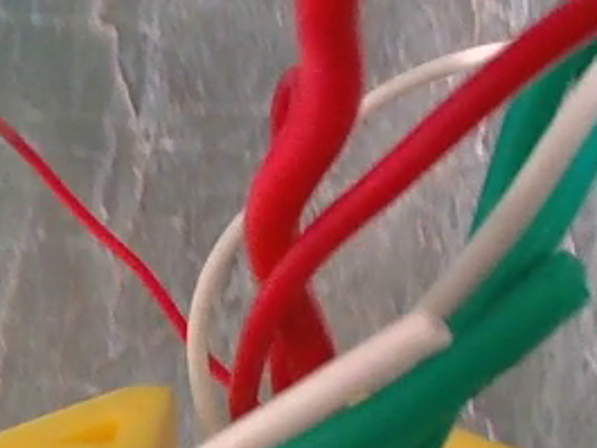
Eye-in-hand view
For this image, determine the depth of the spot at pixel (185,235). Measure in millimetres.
about 139 mm
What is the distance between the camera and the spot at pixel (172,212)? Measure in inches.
about 5.5 in
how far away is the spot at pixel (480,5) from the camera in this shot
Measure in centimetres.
about 12.1 cm
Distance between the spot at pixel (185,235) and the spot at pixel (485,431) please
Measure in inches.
about 2.0 in
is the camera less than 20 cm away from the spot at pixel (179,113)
yes
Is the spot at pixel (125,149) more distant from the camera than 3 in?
yes
